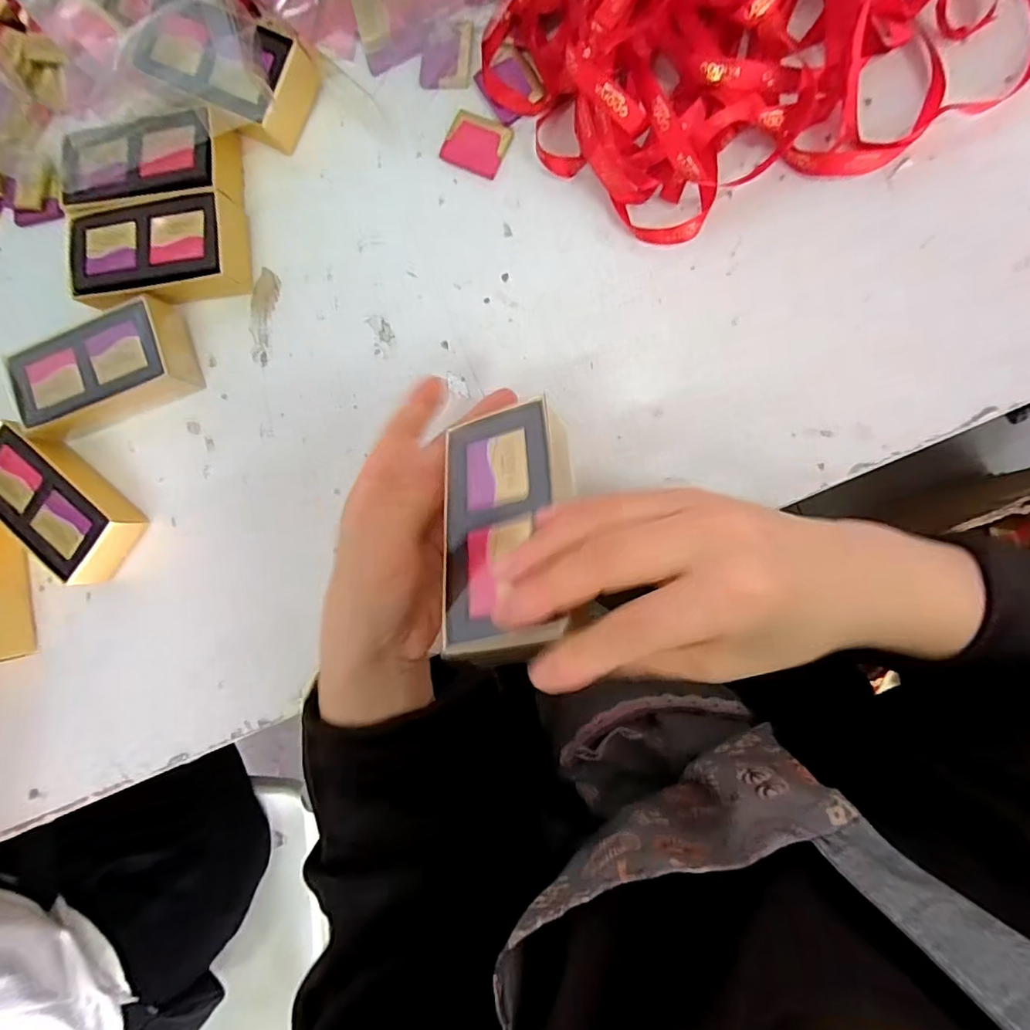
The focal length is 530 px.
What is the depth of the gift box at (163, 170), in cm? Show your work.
Opposite edges: (61, 172), (241, 149)
Real size ≈ 12.0 cm
Size in pixels = sqrt((241 - 61)^2 + (172 - 149)^2) = 181 px
Distance from the camera = focal length * real size / size in pixels = 530 * 12.0 / 181 = 35.1 cm
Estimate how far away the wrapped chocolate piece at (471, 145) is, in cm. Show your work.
Opposite edges: (447, 132), (504, 156)
Real size ≈ 3.9 cm
Size in pixels = sqrt((504 - 447)^2 + (156 - 132)^2) = 62 px
Distance from the camera = focal length * real size / size in pixels = 530 * 3.9 / 62 = 33.3 cm
